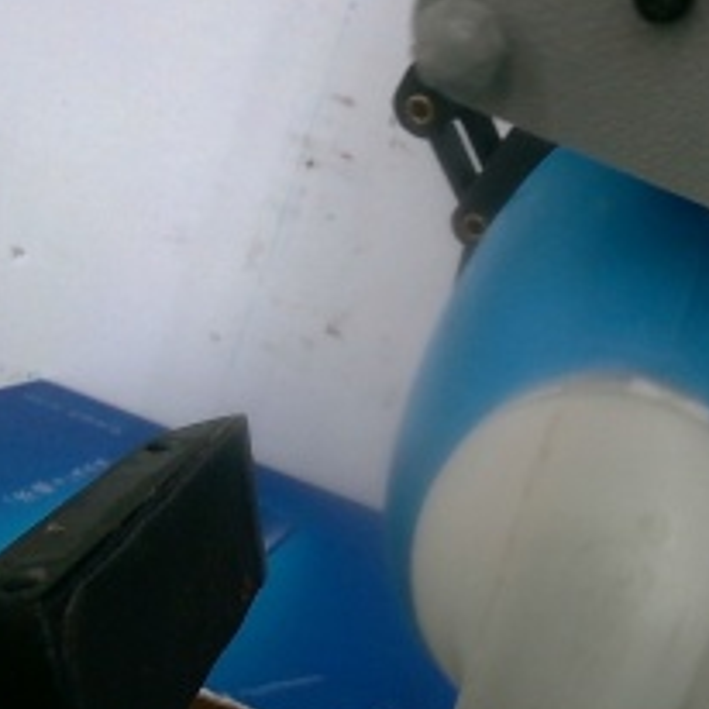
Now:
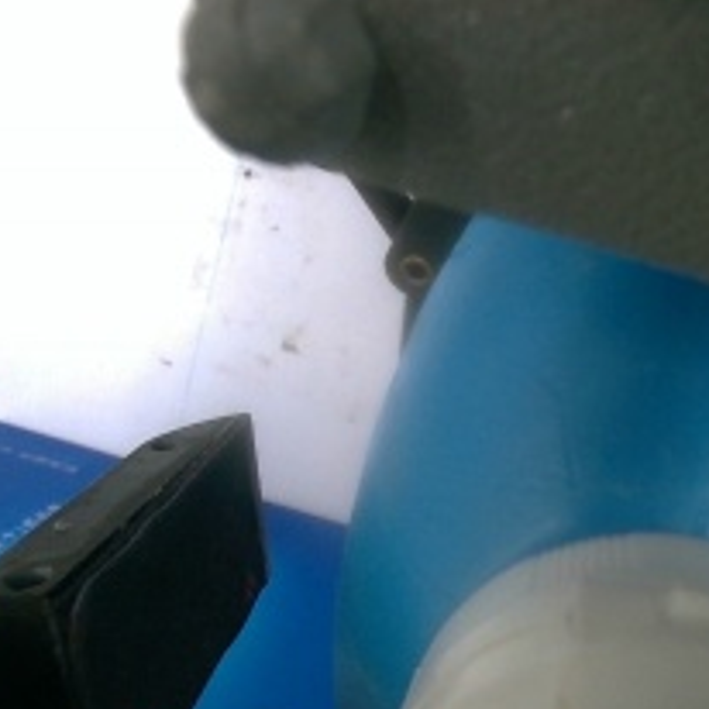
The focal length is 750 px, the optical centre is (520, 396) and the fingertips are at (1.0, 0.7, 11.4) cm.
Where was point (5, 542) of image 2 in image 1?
[53, 489]
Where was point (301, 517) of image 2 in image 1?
[333, 499]
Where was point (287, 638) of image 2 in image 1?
[317, 600]
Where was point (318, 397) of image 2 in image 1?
[357, 380]
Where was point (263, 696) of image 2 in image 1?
[292, 647]
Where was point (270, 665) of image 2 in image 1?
[300, 622]
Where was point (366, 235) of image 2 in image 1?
[418, 229]
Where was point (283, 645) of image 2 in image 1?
[313, 606]
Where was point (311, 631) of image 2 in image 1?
[340, 597]
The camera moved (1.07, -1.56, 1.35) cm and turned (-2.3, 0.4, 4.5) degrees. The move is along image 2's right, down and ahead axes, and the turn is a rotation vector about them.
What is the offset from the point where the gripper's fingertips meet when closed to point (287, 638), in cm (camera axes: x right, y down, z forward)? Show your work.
Match in image 1: (317, 600)
Lens distortion: small
With the camera's turn undone = (317, 600) rotated by (2.3, -0.4, -4.5) degrees = (329, 584)
Parallax in y = 584 - 638 = -54 px
Pixels from centre = 584 - 396 = 188 px
Depth = (focal length · move down - pixels from centre · move ahead) / parallax = (750 · (-1.56) - 188 · 1.35) / (-54) = (-1170 - 253.8) / (-54) = -1423.8 / (-54) = 26.4 cm
Right of the camera = (x - centre x) · depth / focal length = (287 - 520) · 26.4 / 750 = -8.2 cm
Down from the camera = (y - centre y) · depth / focal length = (638 - 396) · 26.4 / 750 = 8.5 cm
From the fingertips = (right, down, depth) - fingertips = (-8.2, 8.5, 26.4) - (1.0, 0.7, 11.4) = (-9.2, 7.8, 15.0) cm
Between the fingers? no
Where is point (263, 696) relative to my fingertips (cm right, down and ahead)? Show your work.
Match in image 1: (292, 647)
Lens distortion: small
With the camera's turn undone = (292, 647) rotated by (2.3, -0.4, -4.5) degrees = (308, 631)
Parallax in y = 631 - 696 = -65 px
Pixels from centre = 631 - 396 = 235 px
Depth = (focal length · move down - pixels from centre · move ahead) / parallax = (750 · (-1.56) - 235 · 1.35) / (-65) = (-1170 - 317.25) / (-65) = -1487.25 / (-65) = 22.9 cm
Right of the camera = (x - centre x) · depth / focal length = (263 - 520) · 22.9 / 750 = -7.8 cm
Down from the camera = (y - centre y) · depth / focal length = (696 - 396) · 22.9 / 750 = 9.2 cm
From the fingertips = (right, down, depth) - fingertips = (-7.8, 9.2, 22.9) - (1.0, 0.7, 11.4) = (-8.8, 8.5, 11.5) cm
Between the fingers? no
